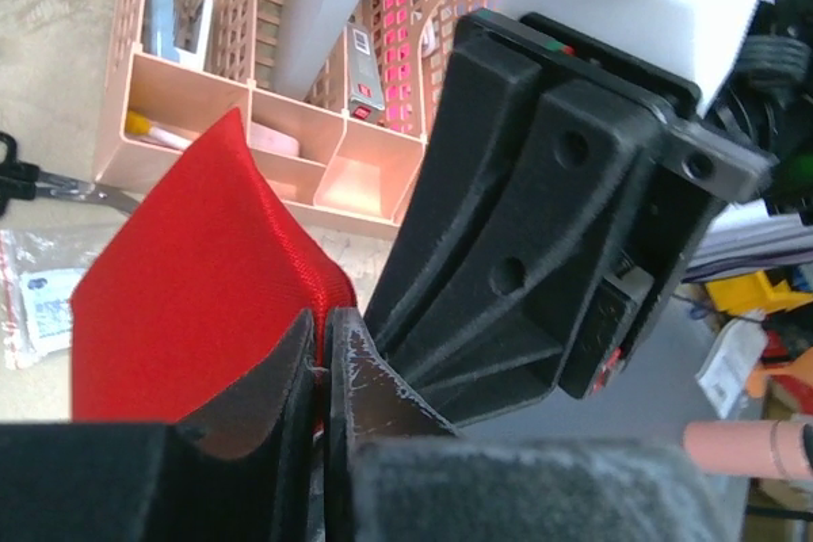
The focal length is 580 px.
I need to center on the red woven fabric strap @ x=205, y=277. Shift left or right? left
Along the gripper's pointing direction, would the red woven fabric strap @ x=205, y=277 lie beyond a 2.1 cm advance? yes
